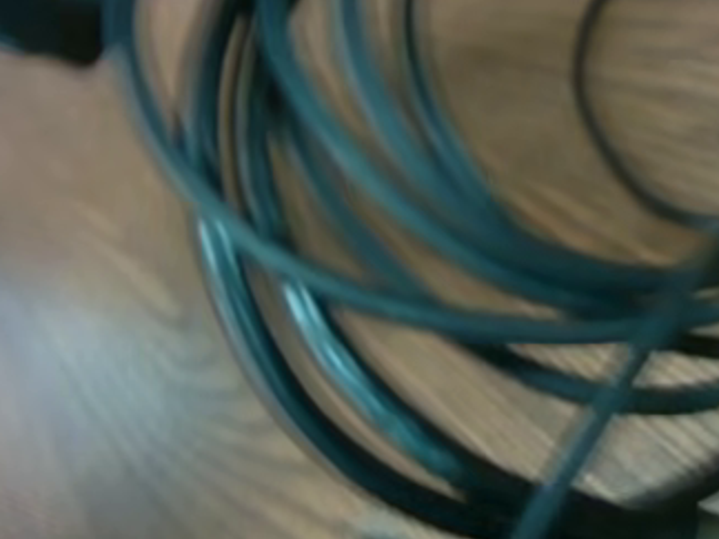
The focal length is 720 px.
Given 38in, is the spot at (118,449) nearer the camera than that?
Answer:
Yes.
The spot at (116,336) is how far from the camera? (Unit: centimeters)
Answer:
Measured from the camera, the spot at (116,336) is 46.2cm away.
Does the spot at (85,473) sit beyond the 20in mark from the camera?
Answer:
No.
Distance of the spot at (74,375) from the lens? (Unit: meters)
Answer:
Along the camera's viewing axis, the spot at (74,375) is 0.474m out.
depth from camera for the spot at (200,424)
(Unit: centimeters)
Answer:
The depth of the spot at (200,424) is 38.9cm.
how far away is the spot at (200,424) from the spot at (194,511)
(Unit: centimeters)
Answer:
The distance separating the spot at (194,511) and the spot at (200,424) is roughly 4.4cm.
